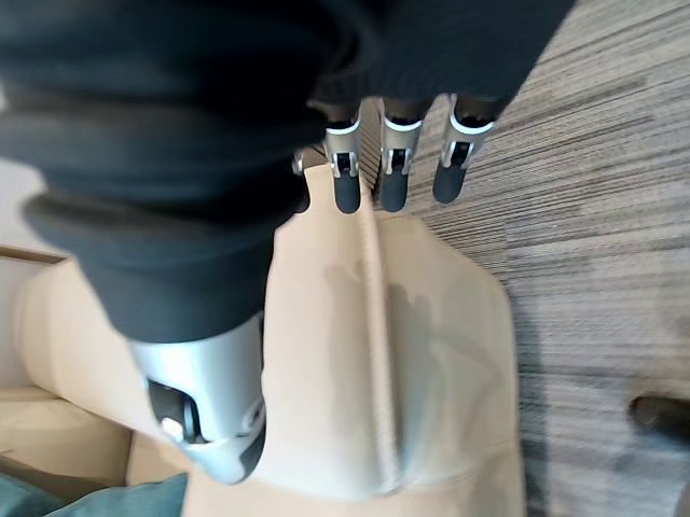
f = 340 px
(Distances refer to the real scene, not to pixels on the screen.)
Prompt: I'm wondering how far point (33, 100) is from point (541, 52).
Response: ~82 millimeters

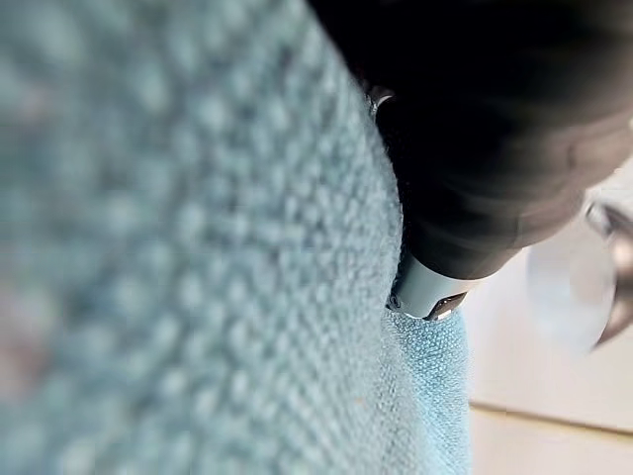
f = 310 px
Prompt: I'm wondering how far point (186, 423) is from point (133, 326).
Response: ~15 millimeters

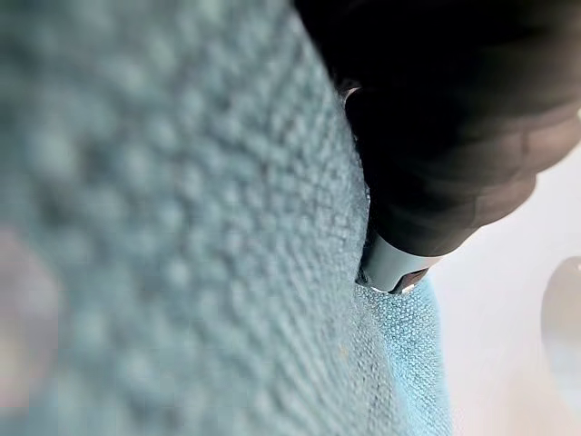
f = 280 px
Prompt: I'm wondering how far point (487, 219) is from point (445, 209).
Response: ~11 millimeters

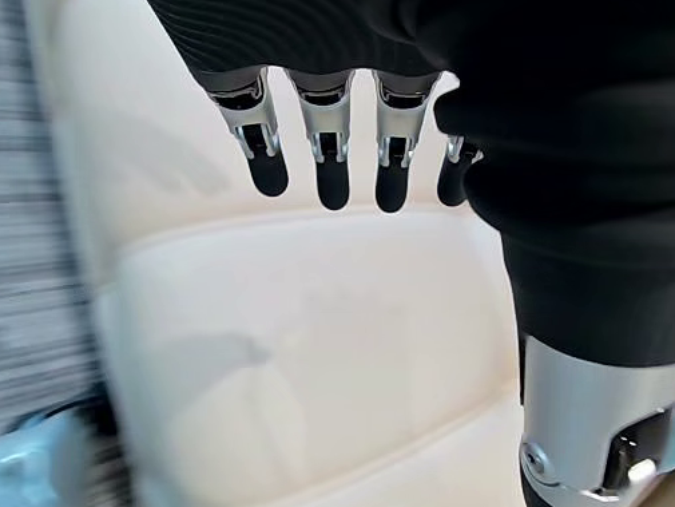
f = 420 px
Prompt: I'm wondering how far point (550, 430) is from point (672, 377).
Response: ~20 millimeters

